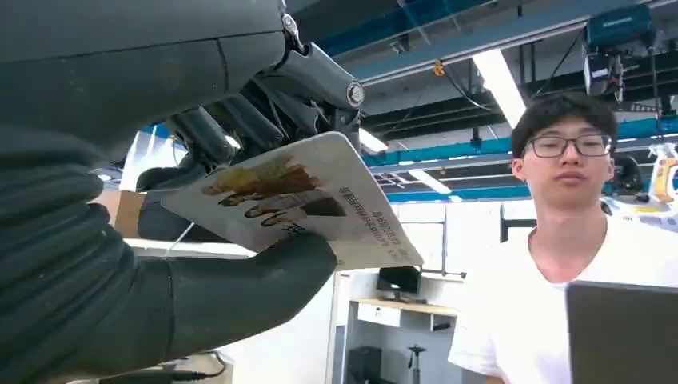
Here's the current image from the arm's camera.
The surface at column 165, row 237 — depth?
Approximately 0.64 meters.
